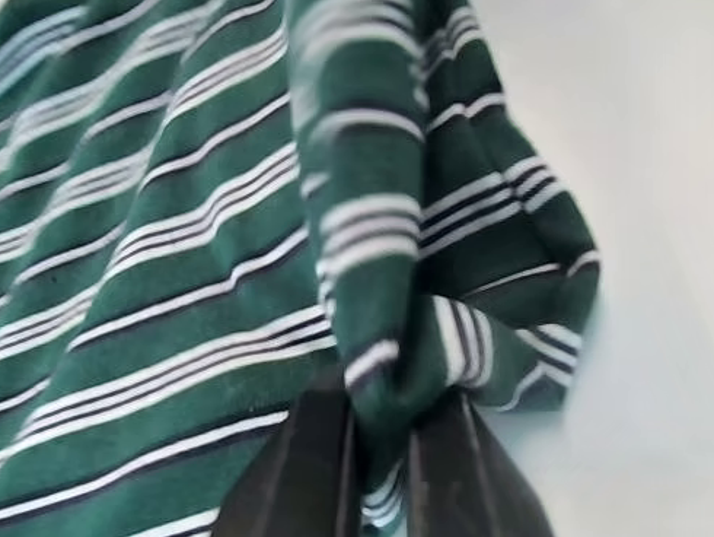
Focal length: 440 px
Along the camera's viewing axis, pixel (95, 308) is one hundred forty-two millimetres out.
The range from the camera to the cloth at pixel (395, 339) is seventy-two millimetres.
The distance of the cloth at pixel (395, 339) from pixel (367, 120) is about fifty millimetres.
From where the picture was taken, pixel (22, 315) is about one hundred sixty-four millimetres away.
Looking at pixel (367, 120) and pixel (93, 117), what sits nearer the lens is pixel (367, 120).
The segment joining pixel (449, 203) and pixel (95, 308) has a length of one hundred fourteen millimetres.
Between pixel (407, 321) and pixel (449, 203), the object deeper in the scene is pixel (449, 203).
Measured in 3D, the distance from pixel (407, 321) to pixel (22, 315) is one hundred fifty-eight millimetres.
